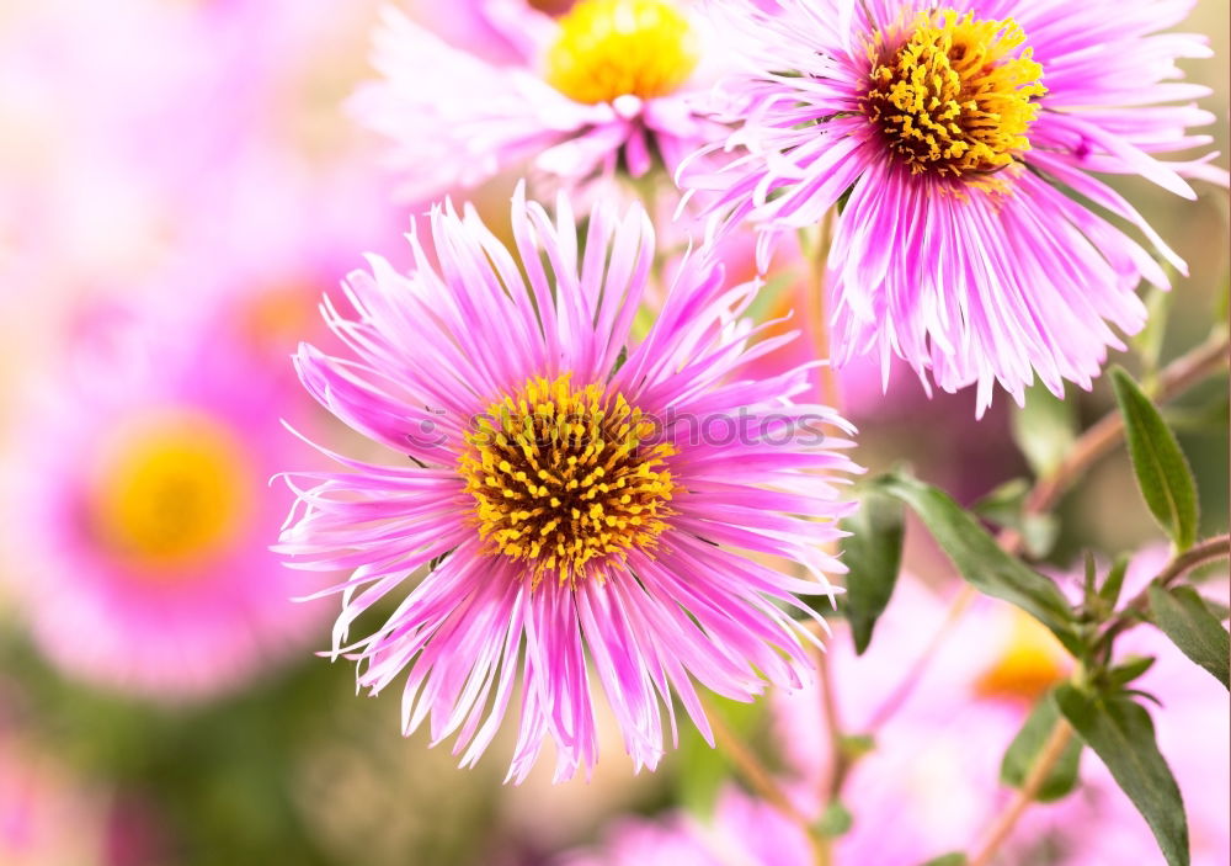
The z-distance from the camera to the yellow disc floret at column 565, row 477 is thirteen centimetres.
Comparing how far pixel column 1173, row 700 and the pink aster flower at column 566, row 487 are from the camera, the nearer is the pink aster flower at column 566, row 487.
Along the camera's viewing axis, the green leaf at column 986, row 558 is twelve centimetres out.
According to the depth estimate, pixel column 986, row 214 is thirteen centimetres from the camera.
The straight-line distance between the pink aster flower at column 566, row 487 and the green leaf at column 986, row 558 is three centimetres.
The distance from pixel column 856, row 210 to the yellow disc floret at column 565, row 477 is three centimetres.
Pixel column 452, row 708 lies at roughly twelve centimetres from the camera.
